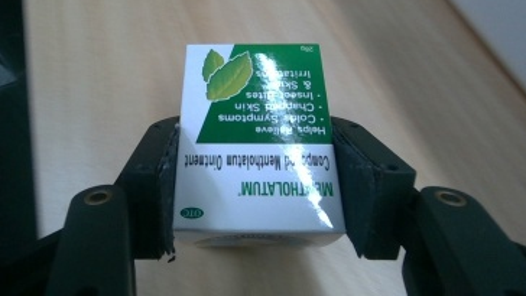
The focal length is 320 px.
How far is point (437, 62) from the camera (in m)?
0.154
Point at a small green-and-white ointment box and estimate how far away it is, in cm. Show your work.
Position in the image: (257, 191)
Endpoints: (179, 145), (331, 145)
Span in pixels = 331 - 179 = 152 px
True span: about 4.0 cm
Depth = focal length * true span / span in pixels = 320 * 4.0 / 152 = 8.4 cm
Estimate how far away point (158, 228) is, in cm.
7.0
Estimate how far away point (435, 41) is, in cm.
16.0
